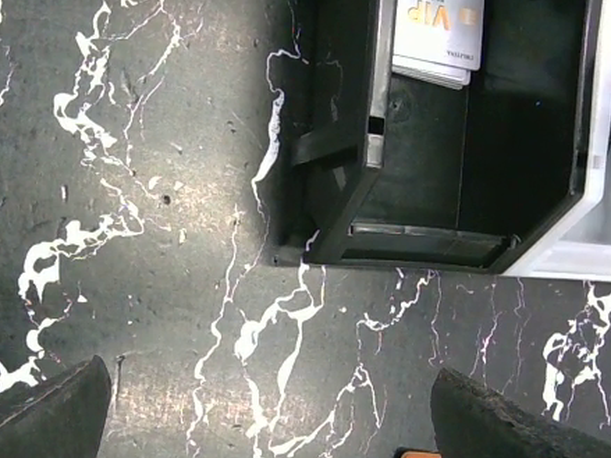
Input: What advance is still needed to bring the fingertips level with the pale credit card at (440, 11)?
Output: 22.8 cm
Input: Tell me which way, left or right, the TCP should go for the pale credit card at (440, 11).
Output: right
